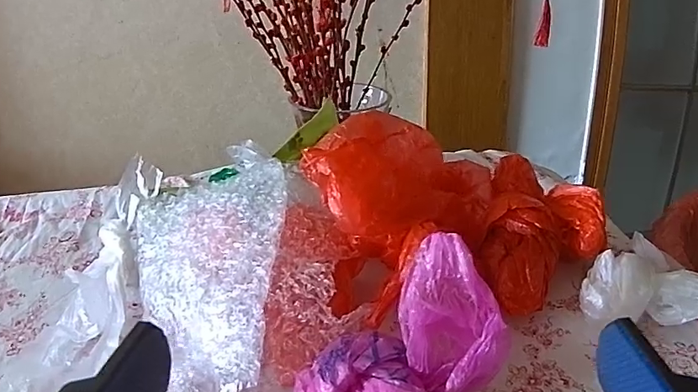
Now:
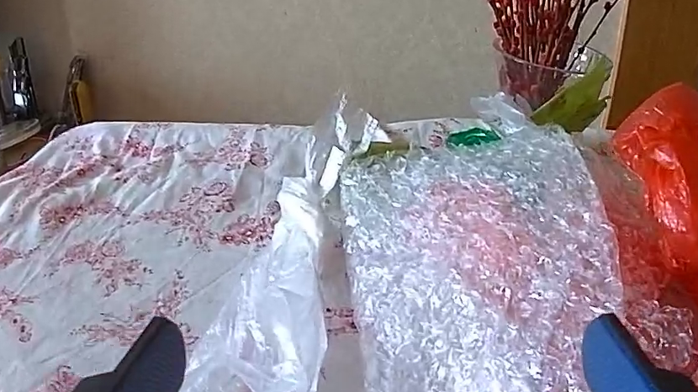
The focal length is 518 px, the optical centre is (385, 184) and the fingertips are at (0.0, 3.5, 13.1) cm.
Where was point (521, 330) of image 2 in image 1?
[218, 287]
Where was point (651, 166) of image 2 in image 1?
[319, 175]
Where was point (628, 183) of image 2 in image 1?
[310, 190]
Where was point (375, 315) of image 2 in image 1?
[147, 295]
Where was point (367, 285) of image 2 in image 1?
[144, 278]
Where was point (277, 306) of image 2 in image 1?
[96, 300]
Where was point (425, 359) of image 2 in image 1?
[174, 316]
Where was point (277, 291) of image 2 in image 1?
[95, 291]
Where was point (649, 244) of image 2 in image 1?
[339, 230]
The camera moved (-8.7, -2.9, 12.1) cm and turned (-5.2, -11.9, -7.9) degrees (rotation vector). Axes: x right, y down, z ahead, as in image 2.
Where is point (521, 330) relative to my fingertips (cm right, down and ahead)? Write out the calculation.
In image 1: (218, 287)
Lens distortion: too large to triangulate
Depth by eye ≈ 17.0 cm
Right of the camera ≈ 4.7 cm
Down from the camera ≈ 5.1 cm
Offset = (right, down, depth) - fingertips = (4.7, 5.1, 17.0) - (0.0, 3.5, 13.1) = (4.7, 1.6, 3.9) cm
Would closing now pinch that exact spot? no
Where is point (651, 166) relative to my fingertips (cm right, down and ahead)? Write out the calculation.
In image 1: (319, 175)
Lens distortion: too large to triangulate
Depth by eye ≈ 20.7 cm
Right of the camera ≈ 11.8 cm
Down from the camera ≈ -0.8 cm
Offset = (right, down, depth) - fingertips = (11.8, -0.8, 20.7) - (0.0, 3.5, 13.1) = (11.8, -4.3, 7.6) cm
Would closing now pinch that exact spot? no
